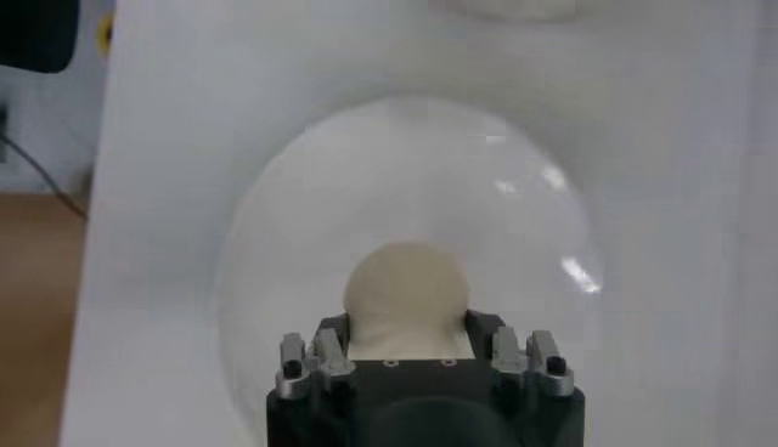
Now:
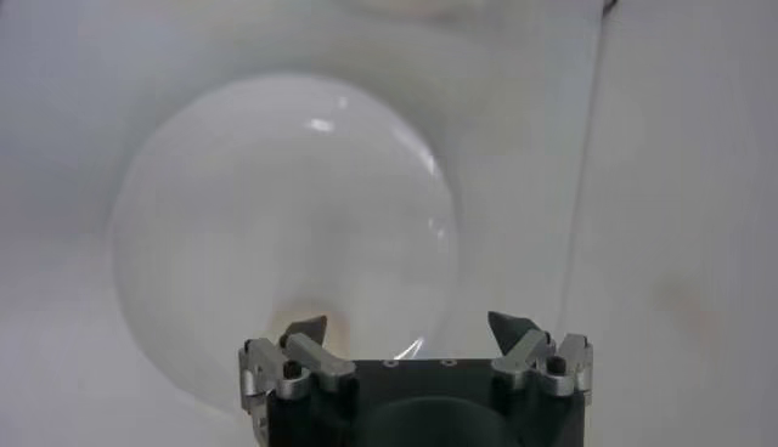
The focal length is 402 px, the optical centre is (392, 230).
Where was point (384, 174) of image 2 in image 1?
[514, 201]
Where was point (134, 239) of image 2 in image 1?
[241, 295]
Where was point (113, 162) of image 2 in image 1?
[217, 209]
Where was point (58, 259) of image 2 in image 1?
[166, 319]
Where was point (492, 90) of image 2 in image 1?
[635, 89]
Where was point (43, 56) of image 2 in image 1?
[148, 102]
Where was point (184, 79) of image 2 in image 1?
[287, 111]
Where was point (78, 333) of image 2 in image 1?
[187, 401]
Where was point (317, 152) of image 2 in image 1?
[436, 181]
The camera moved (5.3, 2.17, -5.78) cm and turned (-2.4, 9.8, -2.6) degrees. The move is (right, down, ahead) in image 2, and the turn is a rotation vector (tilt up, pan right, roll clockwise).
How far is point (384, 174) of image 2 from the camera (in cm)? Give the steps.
Same point in image 1: (514, 201)
Lens distortion: small
Without the rotation = (514, 201) rotated by (2.4, -9.8, 2.6) degrees = (444, 189)
Shift in x = 444 − 384 = 60 px
Pixels from centre = 444 − 392 = 52 px
Depth = (focal length × move right − pixels from centre × move ahead) ÷ shift = (402 × 5.3 − 52 × (-5.78)) ÷ 60 = (2130.6 − (-300.56)) ÷ 60 = 2431.16 ÷ 60 = 40.5 cm
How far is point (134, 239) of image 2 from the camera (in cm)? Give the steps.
Same point in image 1: (241, 295)
Lens distortion: small
Without the rotation = (241, 295) rotated by (2.4, -9.8, 2.6) degrees = (155, 274)
Shift in y = 274 − 239 = 35 px
Pixels from centre = 274 − 230 = 44 px
Depth = (focal length × move down − pixels from centre × move ahead) ÷ shift = (402 × 2.17 − 44 × (-5.78)) ÷ 35 = (872.34 − (-254.32)) ÷ 35 = 1126.66 ÷ 35 = 32.2 cm
